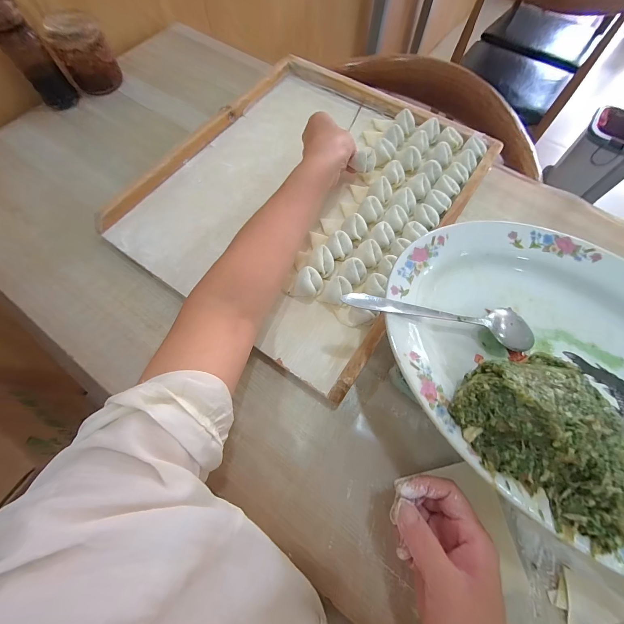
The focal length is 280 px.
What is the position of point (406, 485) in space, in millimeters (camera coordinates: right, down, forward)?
(74, 135, 223)

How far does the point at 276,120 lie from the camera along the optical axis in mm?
470

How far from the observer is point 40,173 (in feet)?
1.466

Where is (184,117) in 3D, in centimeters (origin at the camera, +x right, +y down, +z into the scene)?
(-24.1, -36.8, 53.9)

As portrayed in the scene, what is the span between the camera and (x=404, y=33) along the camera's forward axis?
4.885 ft

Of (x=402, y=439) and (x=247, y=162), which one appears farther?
(x=247, y=162)

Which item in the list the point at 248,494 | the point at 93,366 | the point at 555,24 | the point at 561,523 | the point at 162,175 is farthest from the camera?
the point at 555,24

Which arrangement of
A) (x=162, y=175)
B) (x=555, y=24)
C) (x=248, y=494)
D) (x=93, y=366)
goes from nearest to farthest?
(x=248, y=494)
(x=93, y=366)
(x=162, y=175)
(x=555, y=24)

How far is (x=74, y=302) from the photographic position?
0.362 meters

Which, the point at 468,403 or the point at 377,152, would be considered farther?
the point at 377,152

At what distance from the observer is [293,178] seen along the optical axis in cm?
31.0

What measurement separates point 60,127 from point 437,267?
640 millimetres

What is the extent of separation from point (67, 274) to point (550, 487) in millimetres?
546

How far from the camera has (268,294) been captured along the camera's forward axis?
0.277 metres

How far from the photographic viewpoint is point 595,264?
272mm

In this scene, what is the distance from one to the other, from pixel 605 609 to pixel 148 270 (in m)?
0.564

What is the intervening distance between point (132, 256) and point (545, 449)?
460mm

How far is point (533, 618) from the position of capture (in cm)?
25.4

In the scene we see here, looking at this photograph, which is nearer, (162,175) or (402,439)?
(402,439)

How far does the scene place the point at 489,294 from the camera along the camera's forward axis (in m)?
0.281

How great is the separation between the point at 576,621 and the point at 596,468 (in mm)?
185

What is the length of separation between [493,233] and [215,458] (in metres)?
0.317

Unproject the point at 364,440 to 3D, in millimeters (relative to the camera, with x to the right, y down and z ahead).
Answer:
(56, 137, 305)
